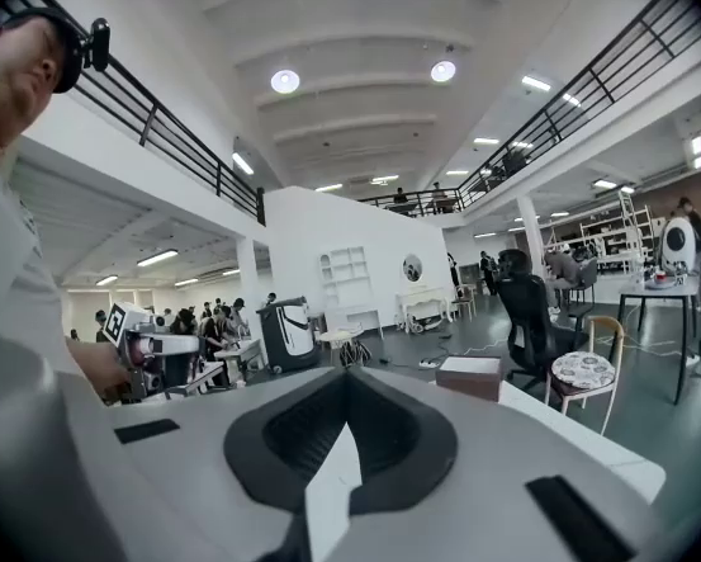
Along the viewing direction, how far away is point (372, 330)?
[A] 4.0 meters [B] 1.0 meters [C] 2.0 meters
A

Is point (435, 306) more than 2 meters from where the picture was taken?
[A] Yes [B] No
A

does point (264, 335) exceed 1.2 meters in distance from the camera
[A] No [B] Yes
B

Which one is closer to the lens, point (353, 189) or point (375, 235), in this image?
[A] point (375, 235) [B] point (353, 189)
A

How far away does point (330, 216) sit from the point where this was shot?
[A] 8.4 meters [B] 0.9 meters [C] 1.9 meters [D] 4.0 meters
D

